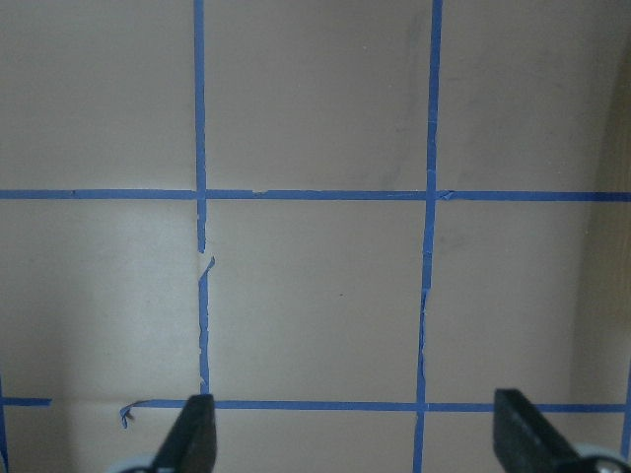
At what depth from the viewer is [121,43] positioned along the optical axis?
46.8 centimetres

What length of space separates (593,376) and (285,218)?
1.268 ft

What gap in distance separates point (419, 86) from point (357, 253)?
0.18 meters

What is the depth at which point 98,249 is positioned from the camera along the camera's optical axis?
498 millimetres

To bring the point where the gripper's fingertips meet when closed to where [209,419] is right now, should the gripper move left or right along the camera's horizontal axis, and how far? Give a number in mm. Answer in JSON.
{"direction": "left", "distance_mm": 45}

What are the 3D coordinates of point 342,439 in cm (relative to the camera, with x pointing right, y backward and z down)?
(2.9, -52.4, 23.2)

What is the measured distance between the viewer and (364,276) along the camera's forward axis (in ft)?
1.64

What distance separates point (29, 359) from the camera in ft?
1.69

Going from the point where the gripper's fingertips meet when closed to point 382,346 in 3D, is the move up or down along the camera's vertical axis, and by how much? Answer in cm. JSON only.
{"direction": "down", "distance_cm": 6.3}

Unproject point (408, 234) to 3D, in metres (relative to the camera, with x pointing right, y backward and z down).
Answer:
(0.098, -0.491, -0.004)

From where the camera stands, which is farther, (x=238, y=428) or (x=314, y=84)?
(x=238, y=428)

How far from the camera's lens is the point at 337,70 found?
46.9cm

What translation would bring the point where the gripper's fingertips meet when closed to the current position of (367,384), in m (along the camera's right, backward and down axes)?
(0.044, -0.355, 0.108)

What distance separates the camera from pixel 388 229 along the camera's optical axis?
1.611ft

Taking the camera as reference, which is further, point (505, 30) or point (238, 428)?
point (238, 428)

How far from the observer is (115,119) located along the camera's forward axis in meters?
0.48

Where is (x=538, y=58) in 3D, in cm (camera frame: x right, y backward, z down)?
(22.6, -46.5, -18.3)

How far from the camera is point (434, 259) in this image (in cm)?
49.5

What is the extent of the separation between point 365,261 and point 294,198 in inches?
4.03

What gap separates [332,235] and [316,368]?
151 mm

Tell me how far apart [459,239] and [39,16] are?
0.49 metres

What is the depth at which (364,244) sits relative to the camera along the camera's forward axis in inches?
19.43

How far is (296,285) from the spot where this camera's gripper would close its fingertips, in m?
0.34

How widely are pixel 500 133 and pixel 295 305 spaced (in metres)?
0.28
